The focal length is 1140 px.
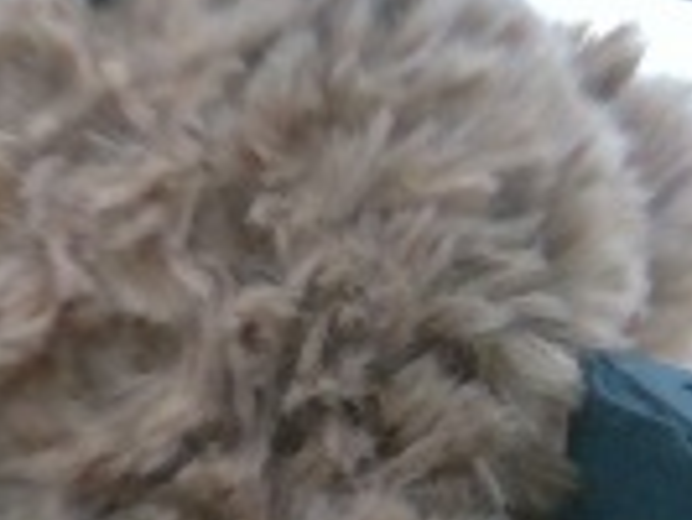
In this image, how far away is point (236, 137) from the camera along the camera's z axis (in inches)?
3.03

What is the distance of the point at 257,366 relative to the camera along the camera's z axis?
2.96 inches

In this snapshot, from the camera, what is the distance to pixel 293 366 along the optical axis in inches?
2.99

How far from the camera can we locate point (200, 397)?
2.91 inches

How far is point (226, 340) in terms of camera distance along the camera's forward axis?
0.075m

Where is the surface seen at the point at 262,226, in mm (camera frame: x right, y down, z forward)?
(-6, -2, 77)

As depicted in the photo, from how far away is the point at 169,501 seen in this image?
0.073m

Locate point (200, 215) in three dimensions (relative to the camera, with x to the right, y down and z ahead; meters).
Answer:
(-0.010, -0.003, 0.076)

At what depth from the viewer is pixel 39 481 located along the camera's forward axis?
2.82 inches

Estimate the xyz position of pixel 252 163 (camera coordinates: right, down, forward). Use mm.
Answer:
(-7, -6, 77)

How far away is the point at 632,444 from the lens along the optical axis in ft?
0.281

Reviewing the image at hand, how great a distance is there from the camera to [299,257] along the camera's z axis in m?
0.077
